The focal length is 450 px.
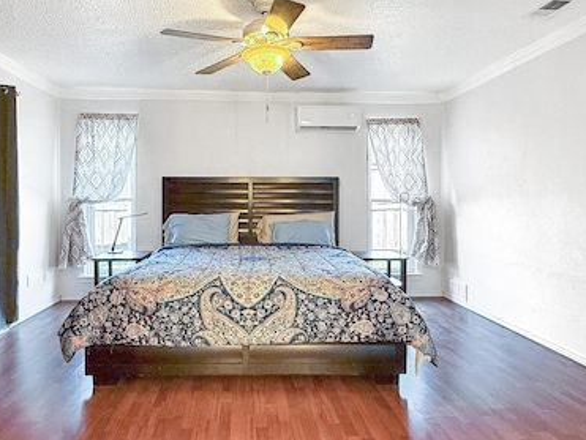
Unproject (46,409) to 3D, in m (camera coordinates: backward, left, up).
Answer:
(-2.50, 1.40, -1.07)

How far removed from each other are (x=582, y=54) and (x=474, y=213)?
1.90 metres

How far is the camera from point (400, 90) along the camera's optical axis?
210 inches

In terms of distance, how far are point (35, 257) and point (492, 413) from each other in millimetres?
4232

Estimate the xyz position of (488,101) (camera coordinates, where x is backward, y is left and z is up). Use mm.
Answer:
(-4602, -1908, 1169)

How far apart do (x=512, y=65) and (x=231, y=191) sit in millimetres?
3049

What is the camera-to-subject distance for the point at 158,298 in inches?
110

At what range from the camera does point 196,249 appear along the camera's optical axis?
425 cm

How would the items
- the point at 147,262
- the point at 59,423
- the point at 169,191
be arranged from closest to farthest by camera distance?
the point at 59,423 < the point at 147,262 < the point at 169,191

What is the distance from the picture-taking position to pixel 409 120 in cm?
546

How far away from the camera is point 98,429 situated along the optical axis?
229 cm

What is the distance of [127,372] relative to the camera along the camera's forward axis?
9.24 feet

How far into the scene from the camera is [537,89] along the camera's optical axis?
387 cm

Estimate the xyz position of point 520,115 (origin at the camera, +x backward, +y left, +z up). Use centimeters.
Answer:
(-410, -197, 91)

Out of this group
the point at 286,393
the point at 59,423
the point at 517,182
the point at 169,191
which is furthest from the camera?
the point at 169,191

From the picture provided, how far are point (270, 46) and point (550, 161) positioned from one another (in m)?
2.48

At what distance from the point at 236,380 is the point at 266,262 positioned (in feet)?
2.96

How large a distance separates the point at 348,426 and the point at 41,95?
172 inches

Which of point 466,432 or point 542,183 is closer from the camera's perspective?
point 466,432

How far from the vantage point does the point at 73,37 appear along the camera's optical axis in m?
3.37

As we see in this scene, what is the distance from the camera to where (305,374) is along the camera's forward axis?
117 inches

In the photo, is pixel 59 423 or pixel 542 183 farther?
pixel 542 183
